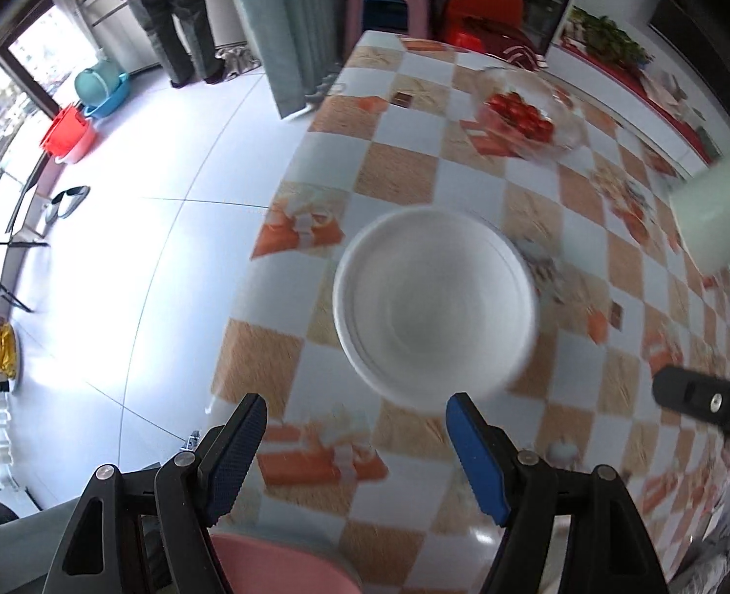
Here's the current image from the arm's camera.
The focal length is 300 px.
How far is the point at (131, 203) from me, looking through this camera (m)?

It's 0.883 m away.

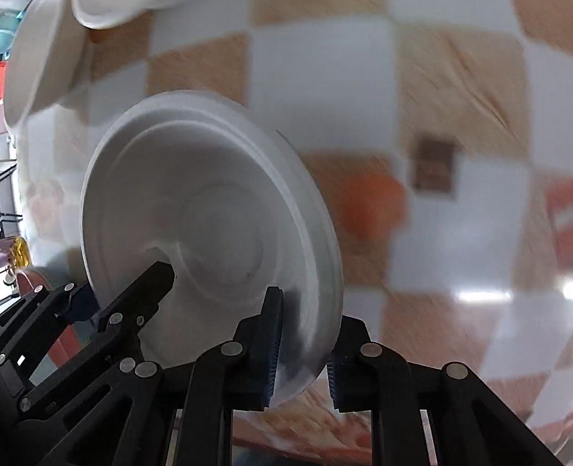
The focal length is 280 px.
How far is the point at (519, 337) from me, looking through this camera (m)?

It's 0.144 m away.

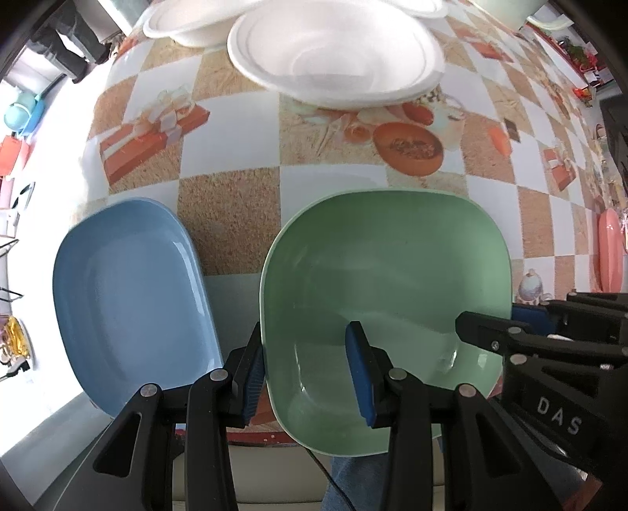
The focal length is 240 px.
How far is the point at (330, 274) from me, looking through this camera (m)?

It's 0.126 m away.

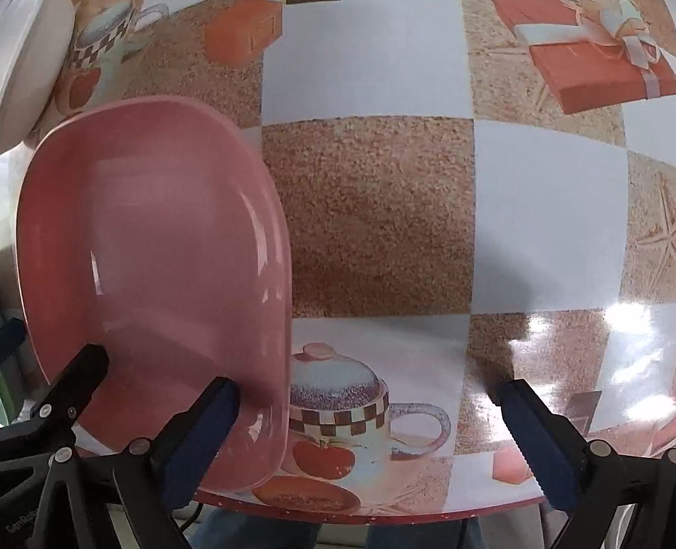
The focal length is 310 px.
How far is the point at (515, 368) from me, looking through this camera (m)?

It's 0.120 m away.

